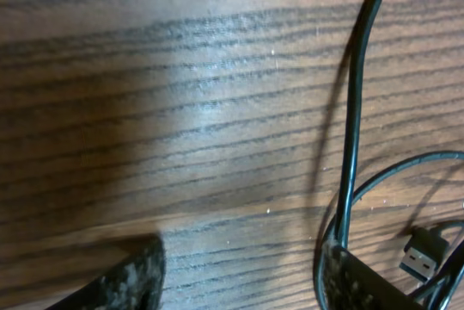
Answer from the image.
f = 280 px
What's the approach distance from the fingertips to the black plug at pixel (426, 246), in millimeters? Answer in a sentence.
Looking down the gripper's axis, the fingertips are behind the black plug at pixel (426, 246) by 30 millimeters.
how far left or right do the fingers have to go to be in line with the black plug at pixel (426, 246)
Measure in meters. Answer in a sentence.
Lining my fingers up with the black plug at pixel (426, 246) takes a sideways move of 0.087 meters right.
